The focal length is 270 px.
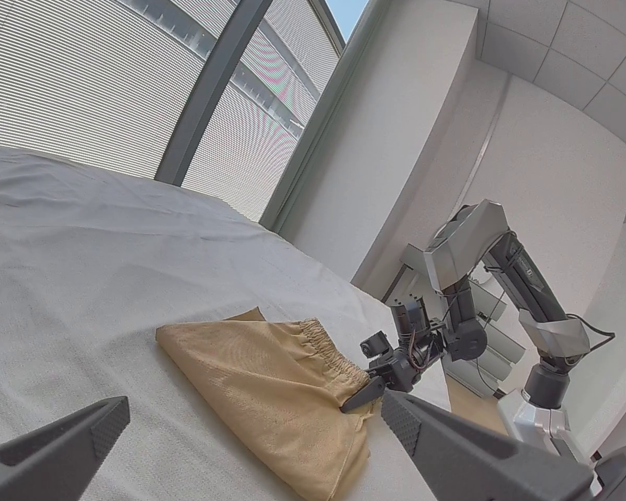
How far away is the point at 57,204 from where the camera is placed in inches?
15.90

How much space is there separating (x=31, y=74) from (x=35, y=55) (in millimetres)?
73

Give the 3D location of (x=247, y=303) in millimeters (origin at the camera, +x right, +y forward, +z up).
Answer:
(-122, 496, -101)

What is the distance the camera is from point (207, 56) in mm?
1227

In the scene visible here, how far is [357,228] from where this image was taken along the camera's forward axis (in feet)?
7.094

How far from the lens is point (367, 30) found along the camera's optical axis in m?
1.976

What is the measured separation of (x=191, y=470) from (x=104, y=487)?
7.2 centimetres

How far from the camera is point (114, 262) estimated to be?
0.361m

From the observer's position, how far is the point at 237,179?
1786mm

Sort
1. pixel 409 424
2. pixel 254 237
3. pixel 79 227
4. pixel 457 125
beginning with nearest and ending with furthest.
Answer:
1. pixel 409 424
2. pixel 79 227
3. pixel 254 237
4. pixel 457 125

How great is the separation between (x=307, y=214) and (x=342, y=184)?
1.240 feet

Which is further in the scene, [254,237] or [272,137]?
[272,137]

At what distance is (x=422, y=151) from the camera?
2046mm

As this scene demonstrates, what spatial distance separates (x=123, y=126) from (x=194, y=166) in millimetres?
481

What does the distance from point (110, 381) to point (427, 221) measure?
9.321 feet

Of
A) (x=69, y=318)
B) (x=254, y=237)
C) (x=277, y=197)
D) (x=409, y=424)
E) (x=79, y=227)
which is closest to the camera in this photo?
(x=409, y=424)

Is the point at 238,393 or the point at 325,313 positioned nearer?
the point at 238,393

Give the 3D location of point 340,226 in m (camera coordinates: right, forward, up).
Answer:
(0.220, 2.195, 0.188)

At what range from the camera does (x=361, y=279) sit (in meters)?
2.456

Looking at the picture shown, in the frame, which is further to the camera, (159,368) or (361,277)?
(361,277)

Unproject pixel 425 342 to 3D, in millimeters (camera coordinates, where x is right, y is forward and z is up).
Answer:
(183, 413, -142)

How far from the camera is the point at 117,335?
0.782 ft

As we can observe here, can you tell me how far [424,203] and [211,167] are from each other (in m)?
2.061
